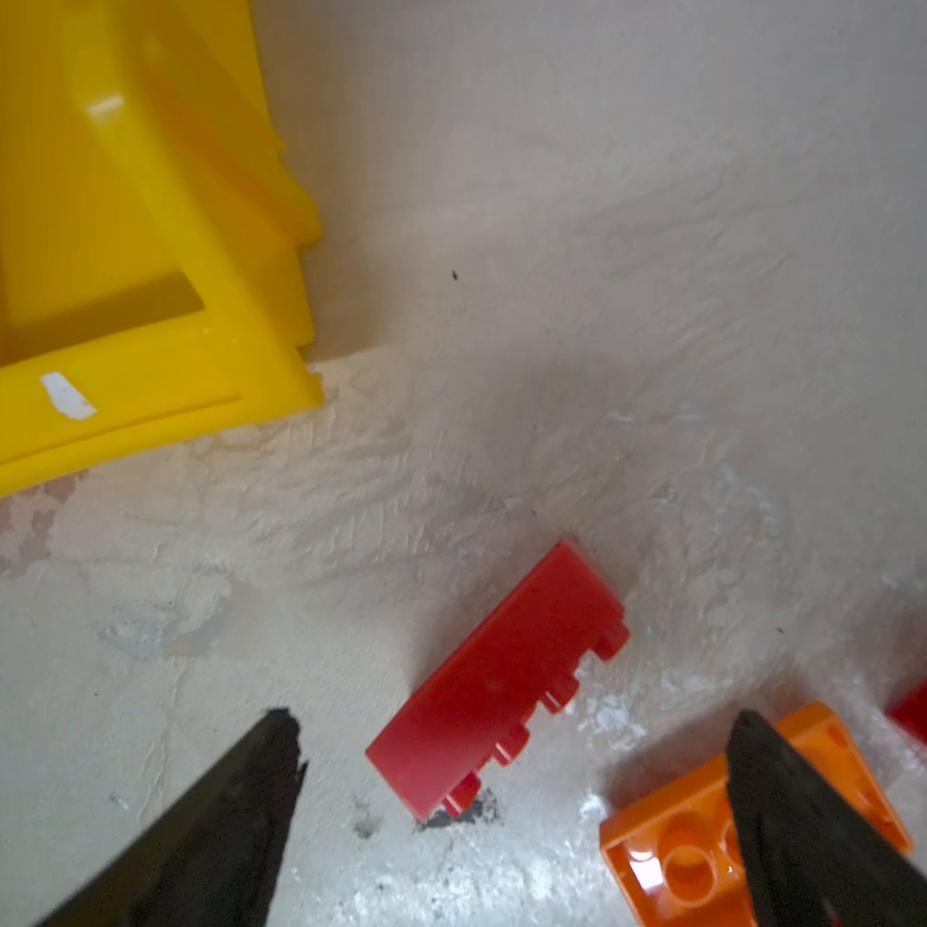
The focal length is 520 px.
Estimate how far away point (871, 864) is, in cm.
6.2
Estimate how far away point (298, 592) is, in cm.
15.4
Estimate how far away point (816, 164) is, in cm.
14.3
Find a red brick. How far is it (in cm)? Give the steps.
Pixel: (495, 690)
Edge pixels: (398, 795), (603, 581)
Span in the image = sqrt((603 - 398)^2 + (795 - 581)^2) = 296 px
Physical span: about 6.5 cm
Depth = focal length * physical span / span in the image = 520 * 6.5 / 296 = 11.4 cm
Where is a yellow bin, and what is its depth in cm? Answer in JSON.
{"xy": [101, 433], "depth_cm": 12.7}
